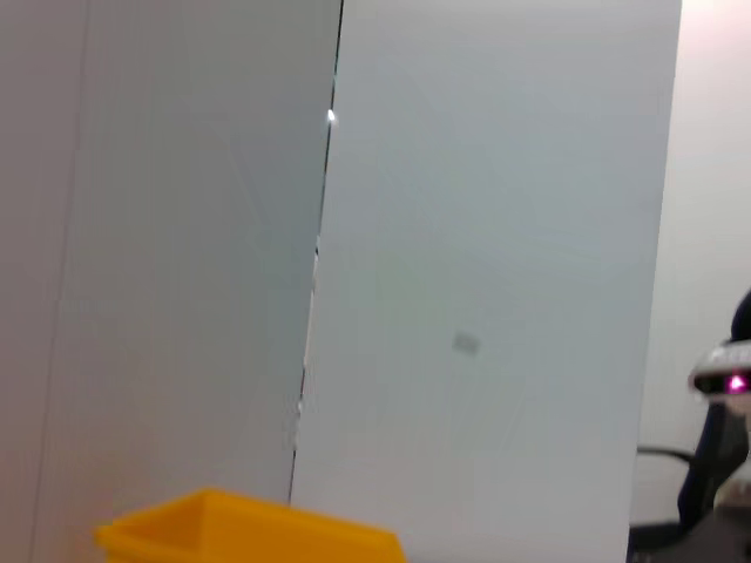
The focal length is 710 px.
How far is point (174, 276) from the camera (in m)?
0.640
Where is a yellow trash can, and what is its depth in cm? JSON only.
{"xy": [252, 534], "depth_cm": 61.2}
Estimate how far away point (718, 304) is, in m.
2.378
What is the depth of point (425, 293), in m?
0.865
